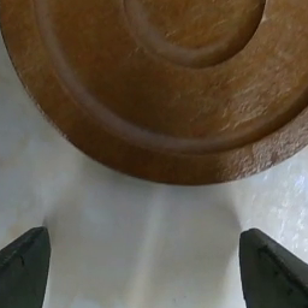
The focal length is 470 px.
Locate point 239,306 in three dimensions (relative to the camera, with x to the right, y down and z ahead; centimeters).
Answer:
(3.0, 5.2, 15.9)

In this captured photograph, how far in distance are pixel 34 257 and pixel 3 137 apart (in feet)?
0.133

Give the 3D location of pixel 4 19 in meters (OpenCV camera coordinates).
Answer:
(-0.041, -0.037, 0.130)

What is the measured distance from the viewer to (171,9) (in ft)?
0.450

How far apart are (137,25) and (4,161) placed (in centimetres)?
5.8

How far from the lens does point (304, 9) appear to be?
0.137 meters

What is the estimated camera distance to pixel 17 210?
14.9 cm

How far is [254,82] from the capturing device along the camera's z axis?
140 millimetres

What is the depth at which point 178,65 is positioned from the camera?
138mm

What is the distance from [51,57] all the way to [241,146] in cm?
6.1

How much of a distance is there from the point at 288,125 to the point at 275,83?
1.3cm

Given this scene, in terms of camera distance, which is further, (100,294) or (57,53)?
(100,294)

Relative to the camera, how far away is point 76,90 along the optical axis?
13.5 cm

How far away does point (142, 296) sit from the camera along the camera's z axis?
15.6 centimetres

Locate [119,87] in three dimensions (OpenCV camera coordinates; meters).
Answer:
(-0.010, -0.019, 0.136)

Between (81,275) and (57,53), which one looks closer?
(57,53)

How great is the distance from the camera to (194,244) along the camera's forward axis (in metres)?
0.155

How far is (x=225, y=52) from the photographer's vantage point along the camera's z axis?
0.140 meters

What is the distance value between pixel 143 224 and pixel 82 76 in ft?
0.169

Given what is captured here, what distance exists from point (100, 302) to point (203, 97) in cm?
7.6
